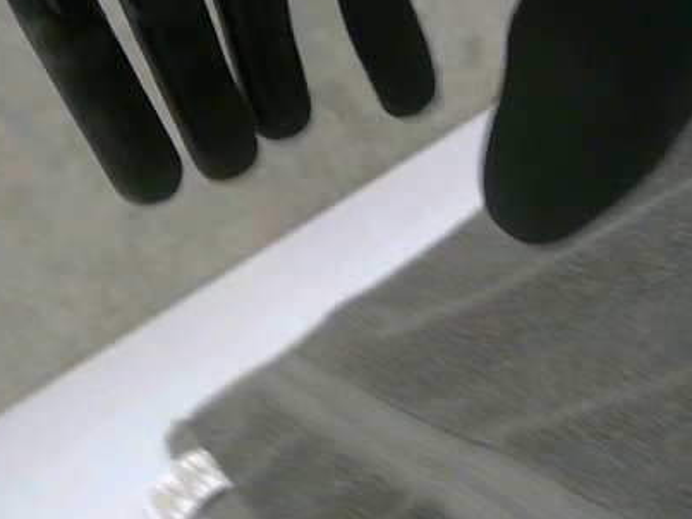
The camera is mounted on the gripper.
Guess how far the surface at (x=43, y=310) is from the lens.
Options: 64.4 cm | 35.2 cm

64.4 cm

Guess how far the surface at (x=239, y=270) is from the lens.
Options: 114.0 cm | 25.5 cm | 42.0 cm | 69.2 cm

69.2 cm

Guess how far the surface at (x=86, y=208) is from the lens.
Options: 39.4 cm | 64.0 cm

64.0 cm

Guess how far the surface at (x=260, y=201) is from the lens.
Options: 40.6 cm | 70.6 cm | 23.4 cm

70.6 cm

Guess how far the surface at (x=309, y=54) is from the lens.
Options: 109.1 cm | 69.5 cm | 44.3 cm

69.5 cm

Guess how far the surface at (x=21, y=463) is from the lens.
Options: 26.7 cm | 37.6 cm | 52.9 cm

52.9 cm

